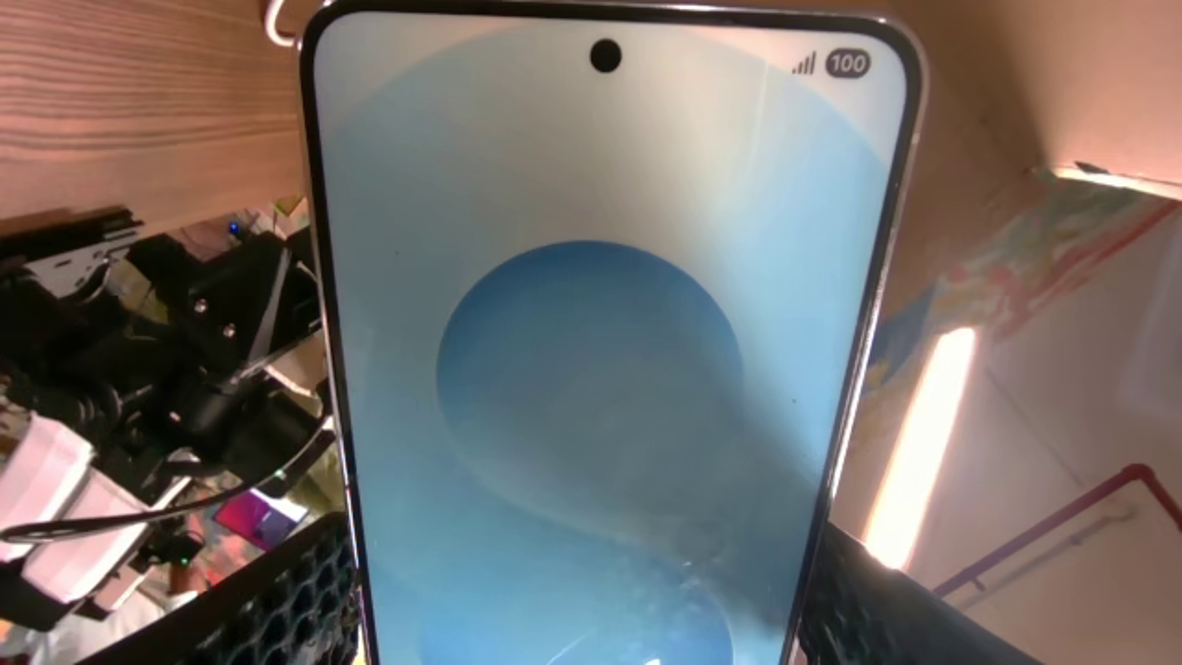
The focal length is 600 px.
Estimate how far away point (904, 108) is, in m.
0.066
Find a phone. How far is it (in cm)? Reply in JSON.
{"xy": [610, 172], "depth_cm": 7.0}
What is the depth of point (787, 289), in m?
0.074
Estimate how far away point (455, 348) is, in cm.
7.8
